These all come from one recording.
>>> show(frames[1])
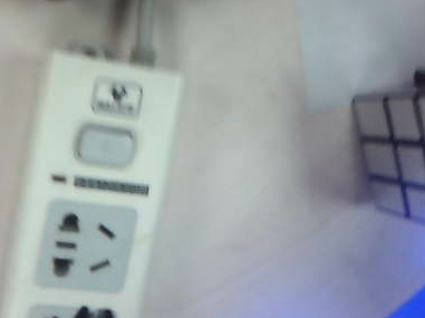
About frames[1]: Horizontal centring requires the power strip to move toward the right.
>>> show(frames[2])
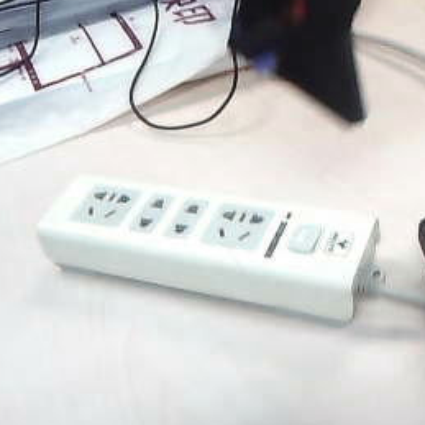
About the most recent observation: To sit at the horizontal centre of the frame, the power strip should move left.
